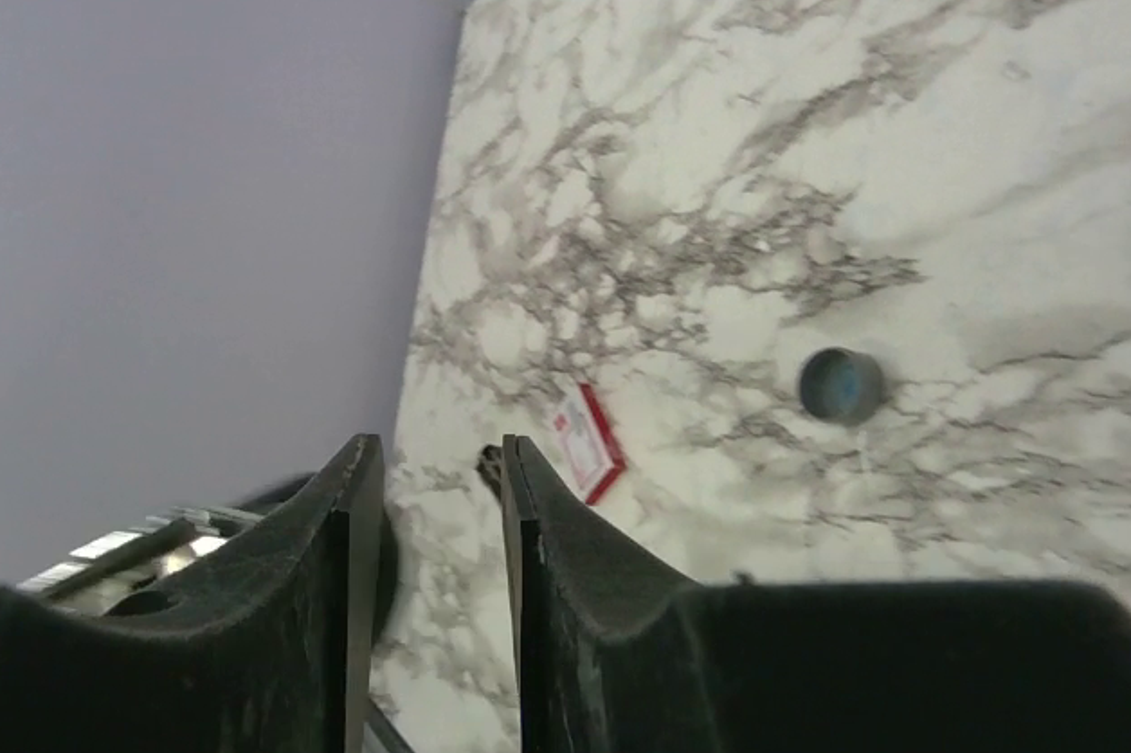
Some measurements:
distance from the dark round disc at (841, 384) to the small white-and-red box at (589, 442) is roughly 18.0 centimetres
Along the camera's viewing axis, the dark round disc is 33.2 centimetres out.
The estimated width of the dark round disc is 3.5 centimetres.
